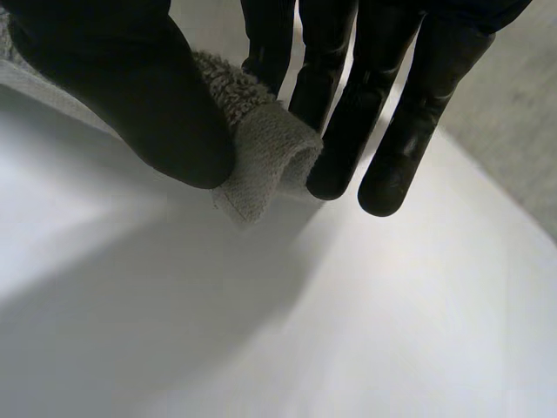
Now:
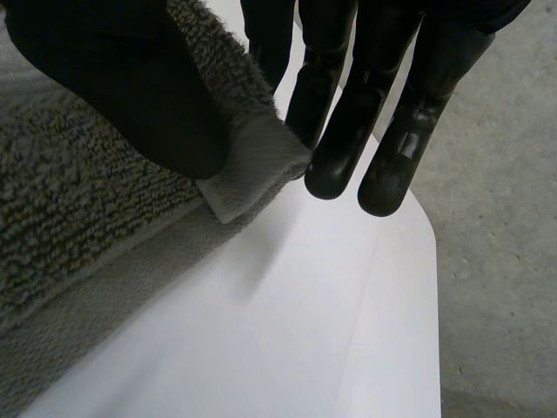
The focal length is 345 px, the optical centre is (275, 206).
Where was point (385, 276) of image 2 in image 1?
[537, 301]
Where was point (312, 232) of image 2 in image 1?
[464, 265]
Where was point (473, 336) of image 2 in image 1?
out of view
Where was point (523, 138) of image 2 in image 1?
out of view
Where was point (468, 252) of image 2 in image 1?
out of view
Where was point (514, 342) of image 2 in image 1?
out of view
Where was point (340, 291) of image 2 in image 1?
[501, 315]
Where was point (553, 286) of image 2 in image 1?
out of view
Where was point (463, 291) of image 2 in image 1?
out of view
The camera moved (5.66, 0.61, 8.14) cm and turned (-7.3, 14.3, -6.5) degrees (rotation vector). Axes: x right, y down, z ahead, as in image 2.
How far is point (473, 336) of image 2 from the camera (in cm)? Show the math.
Match in image 1: out of view, so can't triangulate
Depth ≈ 63.2 cm
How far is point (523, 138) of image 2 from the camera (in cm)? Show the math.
Match in image 1: out of view, so can't triangulate
Depth ≈ 46.5 cm
